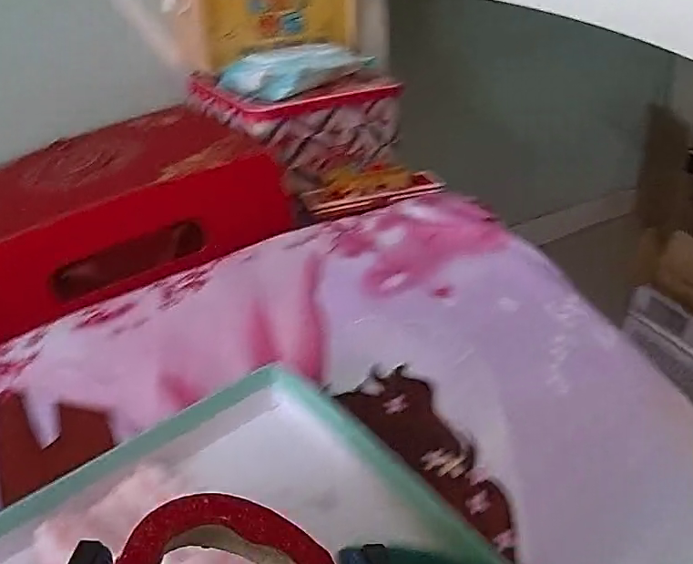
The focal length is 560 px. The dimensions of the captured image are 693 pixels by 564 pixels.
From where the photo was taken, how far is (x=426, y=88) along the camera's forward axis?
0.95 meters

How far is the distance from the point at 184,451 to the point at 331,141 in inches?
17.53

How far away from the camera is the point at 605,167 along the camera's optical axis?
4.523 feet

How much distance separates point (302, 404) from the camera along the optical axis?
29.1 cm

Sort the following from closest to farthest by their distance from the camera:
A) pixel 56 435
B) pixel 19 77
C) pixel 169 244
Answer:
pixel 56 435
pixel 169 244
pixel 19 77

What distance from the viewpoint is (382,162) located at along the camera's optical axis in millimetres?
635

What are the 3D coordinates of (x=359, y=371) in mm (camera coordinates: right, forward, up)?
(8, 330, -52)

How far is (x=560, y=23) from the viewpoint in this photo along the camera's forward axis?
1.07 meters

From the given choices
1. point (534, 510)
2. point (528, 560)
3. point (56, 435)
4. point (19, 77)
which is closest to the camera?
point (528, 560)

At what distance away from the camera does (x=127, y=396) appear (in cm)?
31.5

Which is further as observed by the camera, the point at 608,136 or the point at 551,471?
the point at 608,136

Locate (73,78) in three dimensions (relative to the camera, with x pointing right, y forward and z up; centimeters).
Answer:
(-32.0, 61.4, 27.3)

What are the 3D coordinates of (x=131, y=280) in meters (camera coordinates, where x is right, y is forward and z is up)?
(-0.192, 0.480, 0.006)

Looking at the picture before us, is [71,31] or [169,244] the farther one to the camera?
[71,31]

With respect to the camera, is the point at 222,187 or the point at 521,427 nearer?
the point at 521,427

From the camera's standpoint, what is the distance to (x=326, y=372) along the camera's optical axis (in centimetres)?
32.9

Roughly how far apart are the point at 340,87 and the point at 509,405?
442mm

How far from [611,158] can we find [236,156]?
1.20 metres

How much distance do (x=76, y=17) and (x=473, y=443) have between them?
63.8cm

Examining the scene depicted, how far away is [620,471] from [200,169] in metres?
0.42

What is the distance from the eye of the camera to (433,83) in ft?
3.13

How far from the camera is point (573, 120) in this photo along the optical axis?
4.008 ft
